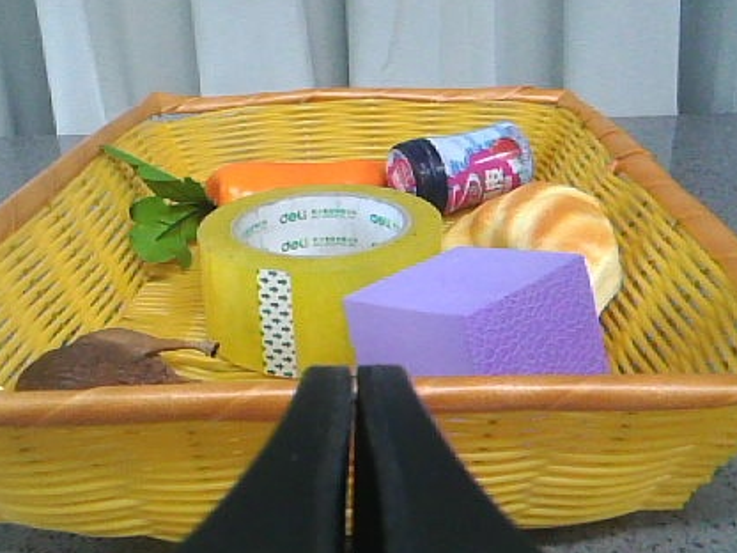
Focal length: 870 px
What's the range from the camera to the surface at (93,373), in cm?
29.9 cm.

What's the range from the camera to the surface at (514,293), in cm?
26.1 cm.

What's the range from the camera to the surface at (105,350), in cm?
31.2 cm.

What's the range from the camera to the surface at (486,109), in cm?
56.4 cm.

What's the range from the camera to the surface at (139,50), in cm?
76.3 cm.

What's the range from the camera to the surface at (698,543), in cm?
27.7 cm.

